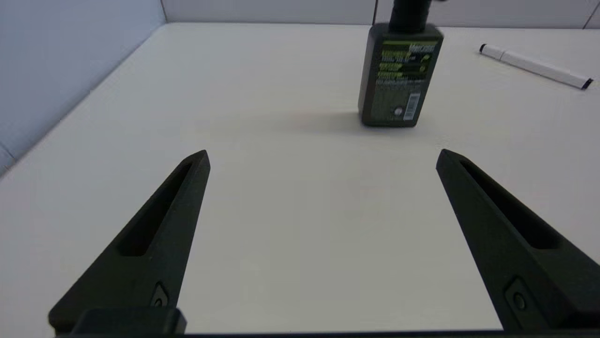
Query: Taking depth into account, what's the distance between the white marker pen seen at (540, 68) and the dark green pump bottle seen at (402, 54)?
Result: 29.2 cm
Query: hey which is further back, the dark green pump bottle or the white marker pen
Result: the white marker pen
